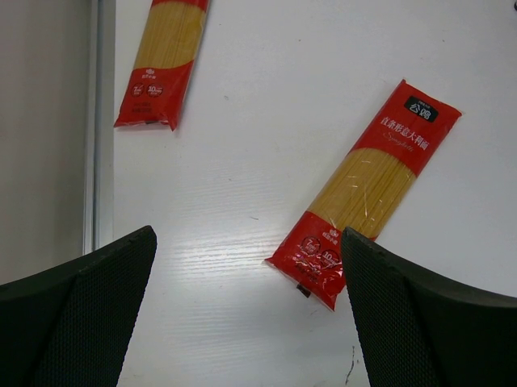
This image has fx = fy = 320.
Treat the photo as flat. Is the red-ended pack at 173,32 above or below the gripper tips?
Above

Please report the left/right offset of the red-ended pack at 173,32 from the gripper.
Left 11.2 cm

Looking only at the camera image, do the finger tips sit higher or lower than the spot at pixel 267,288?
Higher

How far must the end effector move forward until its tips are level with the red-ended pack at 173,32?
35.9 cm

